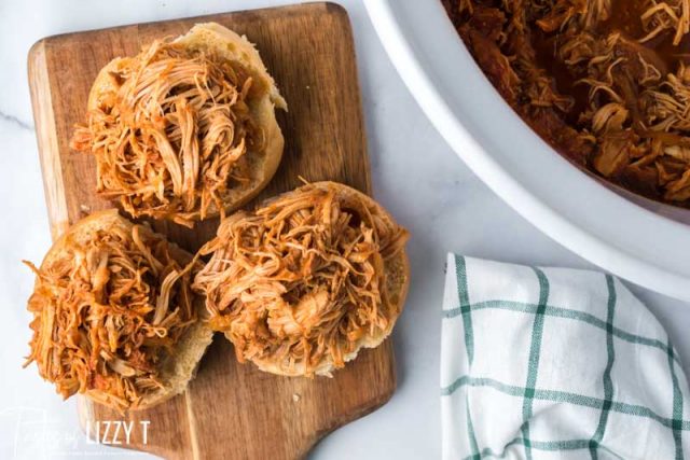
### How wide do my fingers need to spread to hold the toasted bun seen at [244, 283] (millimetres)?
102 mm

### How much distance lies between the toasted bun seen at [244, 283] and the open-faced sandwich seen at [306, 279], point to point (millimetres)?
31 mm

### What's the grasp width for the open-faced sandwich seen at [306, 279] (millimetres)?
103 mm

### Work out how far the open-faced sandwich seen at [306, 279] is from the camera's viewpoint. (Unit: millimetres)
654 mm

